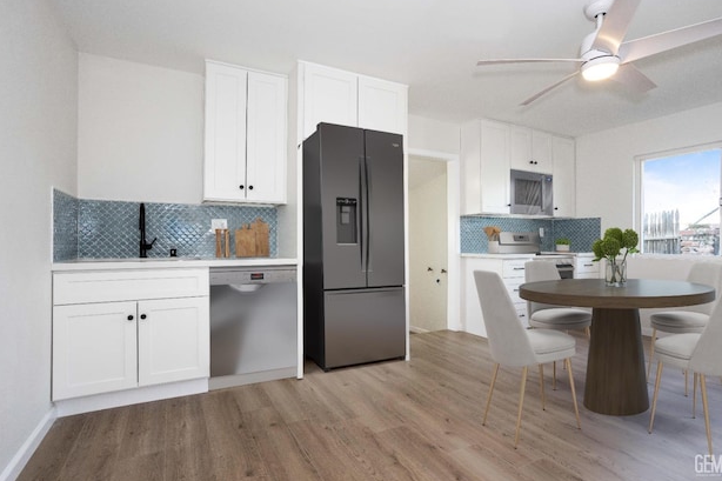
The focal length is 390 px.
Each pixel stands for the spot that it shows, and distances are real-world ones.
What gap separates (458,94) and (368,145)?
1276 millimetres

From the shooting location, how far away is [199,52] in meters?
2.99

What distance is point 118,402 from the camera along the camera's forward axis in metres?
2.50

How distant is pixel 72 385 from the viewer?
91.6 inches

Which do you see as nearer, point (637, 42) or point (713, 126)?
point (637, 42)

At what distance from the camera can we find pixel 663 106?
4.07 metres

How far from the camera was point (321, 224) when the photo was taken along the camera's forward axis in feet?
9.86

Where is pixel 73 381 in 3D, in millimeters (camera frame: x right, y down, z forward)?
(-1717, 843, 2330)

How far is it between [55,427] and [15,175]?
1.43 meters

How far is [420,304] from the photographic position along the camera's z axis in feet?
18.0

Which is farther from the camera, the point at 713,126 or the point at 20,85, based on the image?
the point at 713,126

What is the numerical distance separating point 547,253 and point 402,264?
8.62 ft

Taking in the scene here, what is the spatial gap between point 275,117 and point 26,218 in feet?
6.37

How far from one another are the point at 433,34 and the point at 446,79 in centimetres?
78

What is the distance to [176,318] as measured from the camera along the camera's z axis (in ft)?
8.57

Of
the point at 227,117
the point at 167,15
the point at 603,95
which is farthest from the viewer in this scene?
the point at 603,95

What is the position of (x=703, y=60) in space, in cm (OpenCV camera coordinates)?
(277, -145, 309)

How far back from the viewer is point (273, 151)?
132 inches

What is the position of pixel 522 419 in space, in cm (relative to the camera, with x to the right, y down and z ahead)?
(95, 105, 226)

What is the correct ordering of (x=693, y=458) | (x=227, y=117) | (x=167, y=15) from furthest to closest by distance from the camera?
1. (x=227, y=117)
2. (x=167, y=15)
3. (x=693, y=458)

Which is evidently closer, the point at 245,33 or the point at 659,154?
the point at 245,33

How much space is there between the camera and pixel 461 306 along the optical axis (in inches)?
184

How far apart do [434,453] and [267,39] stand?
9.41 feet
